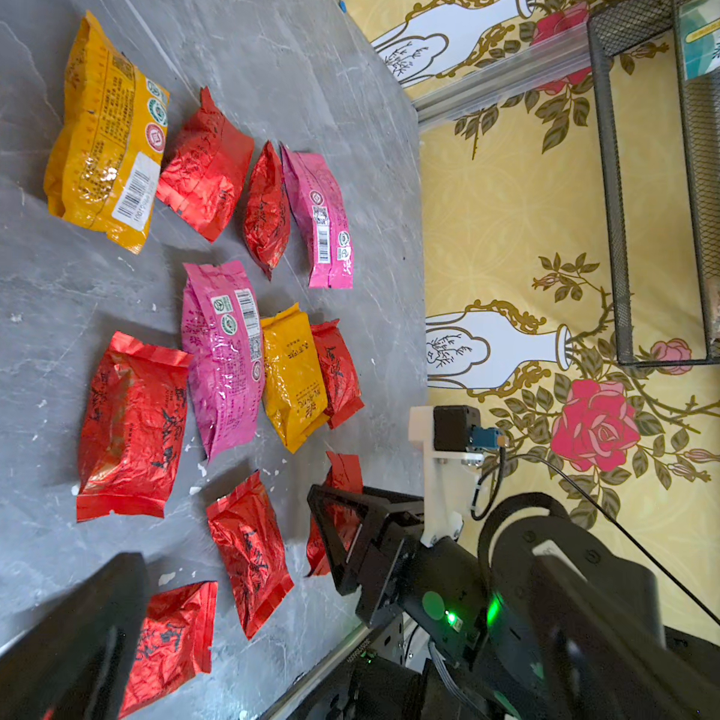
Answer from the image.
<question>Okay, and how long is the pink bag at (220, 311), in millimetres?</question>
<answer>130 mm</answer>
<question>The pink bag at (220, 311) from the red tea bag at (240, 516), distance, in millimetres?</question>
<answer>143 mm</answer>
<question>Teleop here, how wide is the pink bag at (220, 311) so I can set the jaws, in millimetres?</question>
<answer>52 mm</answer>
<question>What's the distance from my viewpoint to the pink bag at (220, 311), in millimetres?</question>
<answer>278 mm</answer>
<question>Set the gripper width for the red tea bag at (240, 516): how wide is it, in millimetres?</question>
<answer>45 mm</answer>
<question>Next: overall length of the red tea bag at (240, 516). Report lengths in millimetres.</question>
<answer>97 mm</answer>
